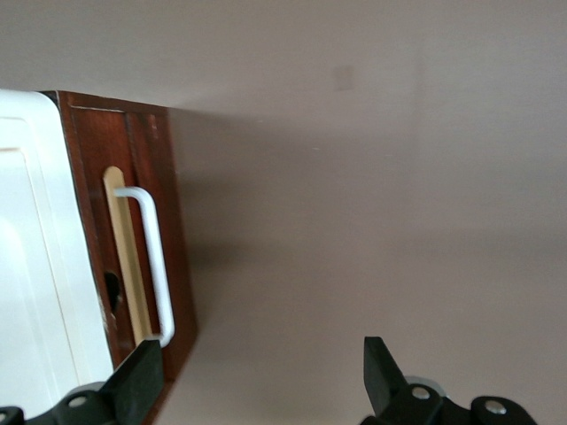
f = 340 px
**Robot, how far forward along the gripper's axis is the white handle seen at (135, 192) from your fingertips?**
~0.166 m

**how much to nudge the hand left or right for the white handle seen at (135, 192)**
Left 0.127 m

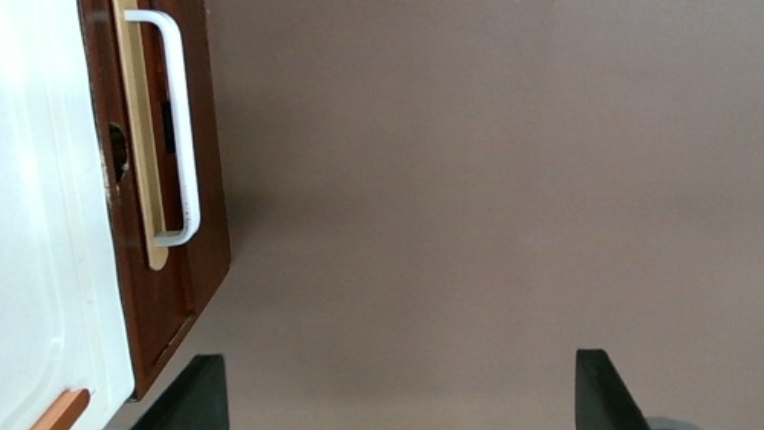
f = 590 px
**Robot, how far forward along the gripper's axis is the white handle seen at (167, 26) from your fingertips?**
~0.253 m

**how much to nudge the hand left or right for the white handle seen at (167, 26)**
Left 0.171 m

